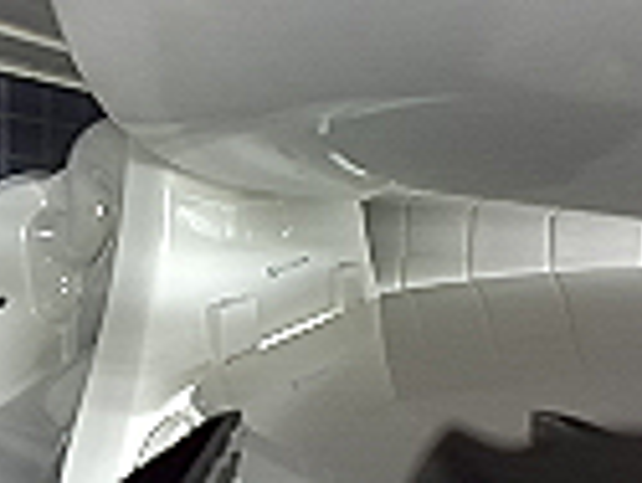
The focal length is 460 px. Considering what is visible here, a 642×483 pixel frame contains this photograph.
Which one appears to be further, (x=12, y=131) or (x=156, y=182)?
(x=12, y=131)

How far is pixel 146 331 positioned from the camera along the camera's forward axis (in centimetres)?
26.8

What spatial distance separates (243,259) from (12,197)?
0.394 m

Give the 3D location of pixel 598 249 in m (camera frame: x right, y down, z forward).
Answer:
(0.263, 0.008, 0.451)

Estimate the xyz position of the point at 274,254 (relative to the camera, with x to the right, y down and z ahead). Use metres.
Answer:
(-0.036, 0.010, 0.353)

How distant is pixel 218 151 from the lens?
0.242 meters

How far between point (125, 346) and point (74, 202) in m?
0.294

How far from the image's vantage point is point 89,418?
262mm

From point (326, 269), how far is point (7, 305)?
414mm

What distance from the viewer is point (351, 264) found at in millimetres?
441

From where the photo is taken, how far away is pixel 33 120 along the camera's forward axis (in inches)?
22.77

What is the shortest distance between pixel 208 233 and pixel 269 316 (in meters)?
0.084

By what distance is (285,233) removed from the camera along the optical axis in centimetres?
36.4

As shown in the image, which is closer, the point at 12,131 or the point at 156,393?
the point at 156,393

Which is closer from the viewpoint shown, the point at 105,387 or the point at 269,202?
the point at 105,387

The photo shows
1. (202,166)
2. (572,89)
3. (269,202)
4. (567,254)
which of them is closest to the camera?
(572,89)

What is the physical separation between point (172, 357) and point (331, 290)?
169mm

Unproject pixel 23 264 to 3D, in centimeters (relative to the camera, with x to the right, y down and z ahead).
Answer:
(-37.2, 2.9, 55.4)

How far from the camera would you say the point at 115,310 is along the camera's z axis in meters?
0.272

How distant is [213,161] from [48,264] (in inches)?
16.65

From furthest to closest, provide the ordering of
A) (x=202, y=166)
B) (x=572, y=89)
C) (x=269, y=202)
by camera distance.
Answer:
(x=269, y=202), (x=202, y=166), (x=572, y=89)

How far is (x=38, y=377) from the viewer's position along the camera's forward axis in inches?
22.32

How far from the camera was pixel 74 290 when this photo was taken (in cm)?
56.9
